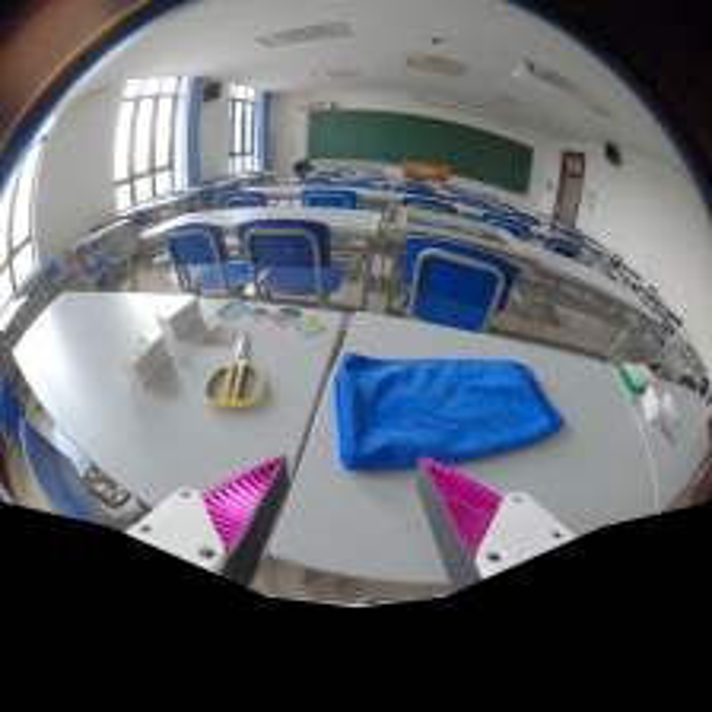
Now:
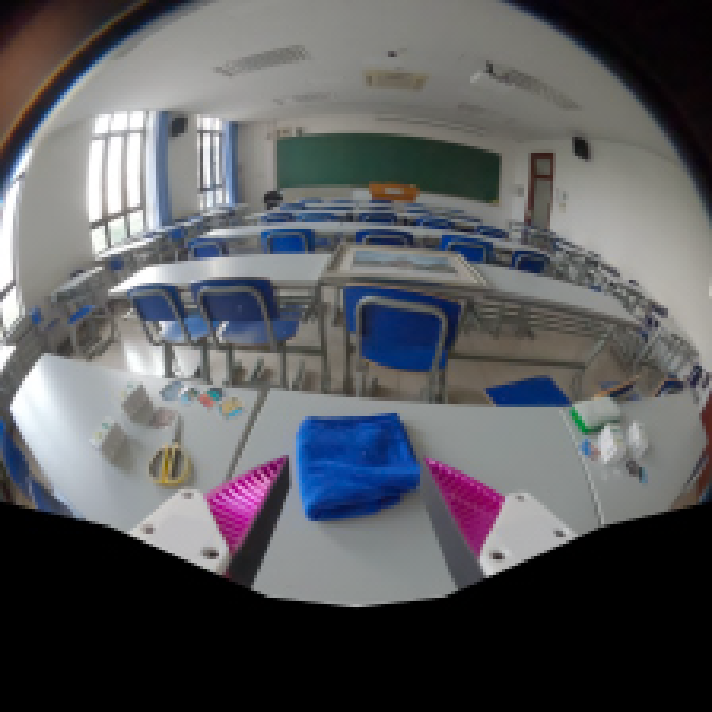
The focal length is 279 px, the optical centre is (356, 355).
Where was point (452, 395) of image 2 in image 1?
hidden
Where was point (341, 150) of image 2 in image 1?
[375, 127]
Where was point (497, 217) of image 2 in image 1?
[526, 208]
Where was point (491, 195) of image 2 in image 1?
[520, 186]
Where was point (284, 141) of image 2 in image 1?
[317, 114]
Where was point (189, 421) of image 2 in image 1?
[258, 339]
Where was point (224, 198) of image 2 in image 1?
[253, 165]
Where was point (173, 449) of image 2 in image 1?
[240, 366]
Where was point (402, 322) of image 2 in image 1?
[460, 279]
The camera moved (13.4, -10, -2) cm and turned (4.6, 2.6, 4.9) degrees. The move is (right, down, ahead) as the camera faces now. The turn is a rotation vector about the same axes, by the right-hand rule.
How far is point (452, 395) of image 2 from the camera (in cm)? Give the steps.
In image 1: hidden, so can't triangulate
Estimated depth ~ 168.2 cm
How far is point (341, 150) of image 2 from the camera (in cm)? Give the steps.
In image 1: (375, 127)
Lens distortion: too large to triangulate
Estimated depth ~ 526.5 cm
